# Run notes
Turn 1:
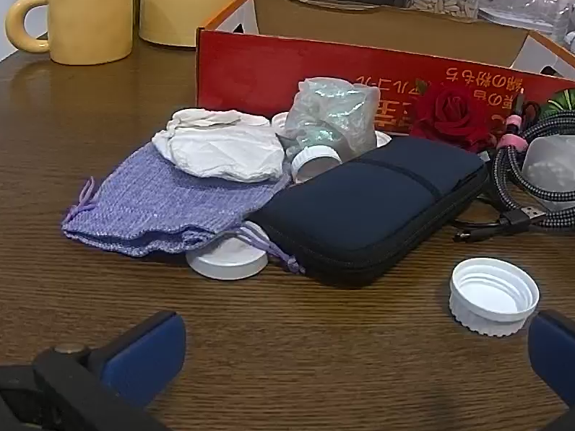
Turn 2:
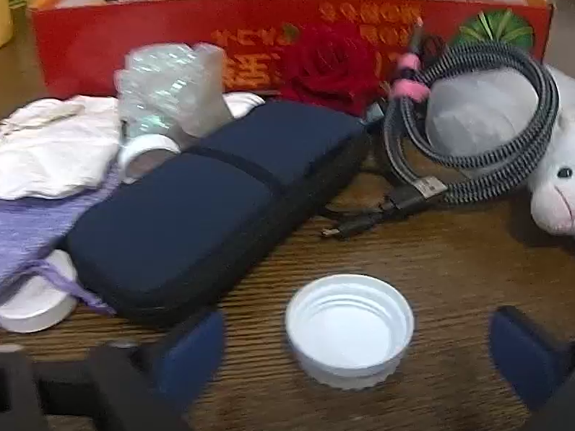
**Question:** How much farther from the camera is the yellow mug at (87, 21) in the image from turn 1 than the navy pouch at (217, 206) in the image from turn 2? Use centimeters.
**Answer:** 27.8 cm

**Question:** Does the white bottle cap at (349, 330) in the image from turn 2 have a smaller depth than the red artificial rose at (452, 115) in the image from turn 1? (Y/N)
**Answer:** Y

